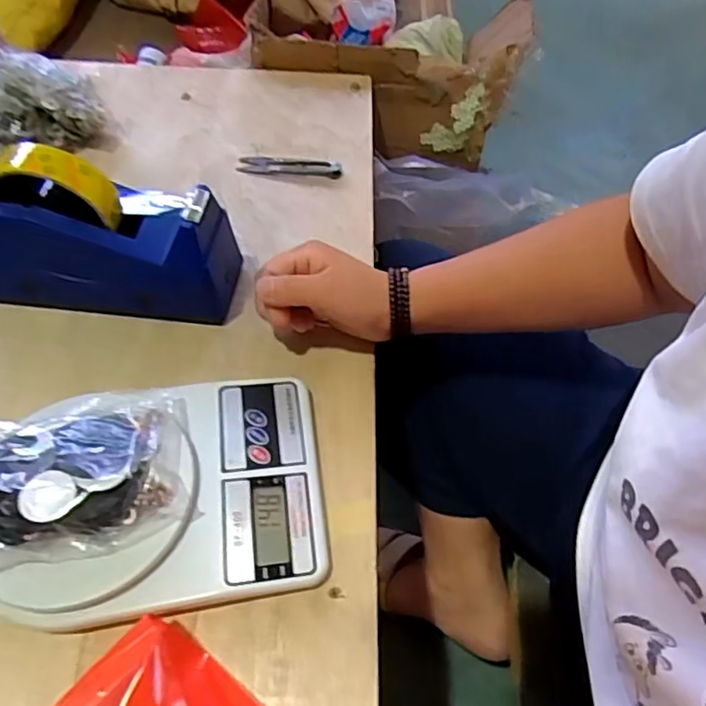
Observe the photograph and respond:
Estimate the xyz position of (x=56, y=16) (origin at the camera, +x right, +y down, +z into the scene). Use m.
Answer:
(-0.493, -0.569, 1.112)

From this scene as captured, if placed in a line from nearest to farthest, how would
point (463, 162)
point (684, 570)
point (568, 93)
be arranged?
point (684, 570)
point (463, 162)
point (568, 93)

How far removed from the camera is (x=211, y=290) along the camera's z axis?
1.593ft

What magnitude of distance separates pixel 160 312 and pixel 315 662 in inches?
11.36

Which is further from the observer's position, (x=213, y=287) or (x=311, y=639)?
(x=213, y=287)

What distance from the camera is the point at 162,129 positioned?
2.131 feet

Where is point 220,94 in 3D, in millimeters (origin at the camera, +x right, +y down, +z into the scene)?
(-136, -273, 673)

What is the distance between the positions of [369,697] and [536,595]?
30.9 centimetres

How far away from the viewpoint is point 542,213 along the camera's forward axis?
0.691 meters

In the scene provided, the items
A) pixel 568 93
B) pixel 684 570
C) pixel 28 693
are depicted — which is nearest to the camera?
pixel 684 570

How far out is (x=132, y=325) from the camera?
20.11 inches

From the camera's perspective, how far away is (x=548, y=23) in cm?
140.3

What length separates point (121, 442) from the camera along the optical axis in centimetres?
39.4

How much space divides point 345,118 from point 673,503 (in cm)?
53.7

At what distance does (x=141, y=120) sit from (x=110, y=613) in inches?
19.05

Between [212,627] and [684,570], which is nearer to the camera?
[684,570]

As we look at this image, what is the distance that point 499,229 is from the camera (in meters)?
0.714

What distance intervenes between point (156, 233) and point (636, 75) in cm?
138.6

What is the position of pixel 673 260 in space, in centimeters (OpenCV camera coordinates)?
(19.4, -5.6, 35.2)

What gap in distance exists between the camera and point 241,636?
0.383 metres

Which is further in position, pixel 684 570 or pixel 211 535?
pixel 211 535

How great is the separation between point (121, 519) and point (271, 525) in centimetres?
8.8

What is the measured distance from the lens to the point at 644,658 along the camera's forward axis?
0.841 ft
